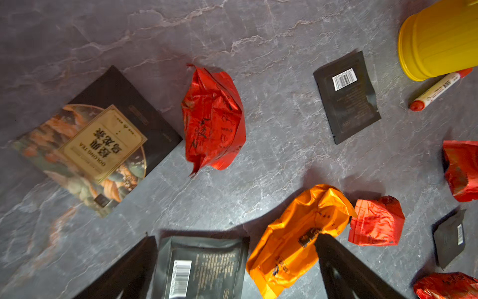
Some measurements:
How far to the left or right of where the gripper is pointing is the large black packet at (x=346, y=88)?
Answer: right: 0.139 meters
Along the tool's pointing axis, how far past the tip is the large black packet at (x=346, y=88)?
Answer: ~0.160 meters
